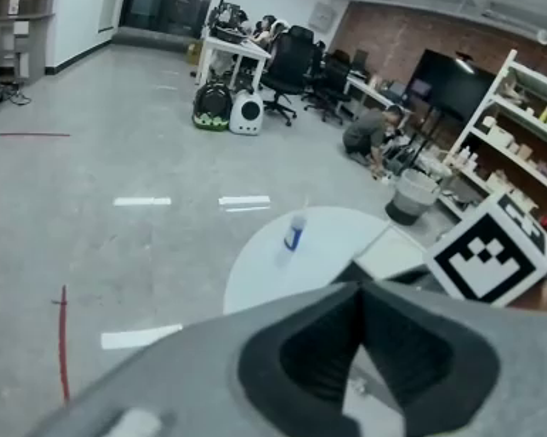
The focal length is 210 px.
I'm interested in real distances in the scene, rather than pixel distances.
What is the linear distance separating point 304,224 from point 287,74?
2.683 metres

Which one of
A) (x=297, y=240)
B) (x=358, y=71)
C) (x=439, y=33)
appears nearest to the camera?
(x=297, y=240)

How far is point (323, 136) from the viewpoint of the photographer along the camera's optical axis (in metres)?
2.668

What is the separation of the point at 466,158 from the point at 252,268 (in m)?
2.615

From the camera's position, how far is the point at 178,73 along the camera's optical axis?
287.9 centimetres

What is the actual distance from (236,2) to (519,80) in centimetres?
532.4

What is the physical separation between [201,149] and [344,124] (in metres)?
2.610

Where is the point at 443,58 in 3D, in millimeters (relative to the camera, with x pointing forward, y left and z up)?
(1658, -2064, 2066)

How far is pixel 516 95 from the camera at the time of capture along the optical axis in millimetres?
1000

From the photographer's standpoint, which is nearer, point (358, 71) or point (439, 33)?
point (439, 33)

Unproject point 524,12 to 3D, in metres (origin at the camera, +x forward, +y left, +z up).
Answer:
(0.599, -2.938, 2.601)

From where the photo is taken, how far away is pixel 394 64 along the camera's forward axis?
9.005 ft

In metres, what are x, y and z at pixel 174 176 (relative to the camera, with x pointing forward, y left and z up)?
(1.481, 0.682, 0.259)

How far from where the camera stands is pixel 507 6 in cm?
75.7

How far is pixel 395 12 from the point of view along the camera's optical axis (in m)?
2.427

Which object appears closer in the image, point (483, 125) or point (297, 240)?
point (297, 240)

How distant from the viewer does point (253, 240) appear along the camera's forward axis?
433 mm

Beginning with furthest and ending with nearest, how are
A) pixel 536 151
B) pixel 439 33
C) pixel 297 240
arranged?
pixel 439 33 > pixel 536 151 > pixel 297 240

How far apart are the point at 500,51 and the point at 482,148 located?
4.860 feet

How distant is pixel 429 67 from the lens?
188.7cm

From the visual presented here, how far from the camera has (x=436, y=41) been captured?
1945mm

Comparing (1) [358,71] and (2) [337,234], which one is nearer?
(2) [337,234]

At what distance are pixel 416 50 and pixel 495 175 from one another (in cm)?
262.0
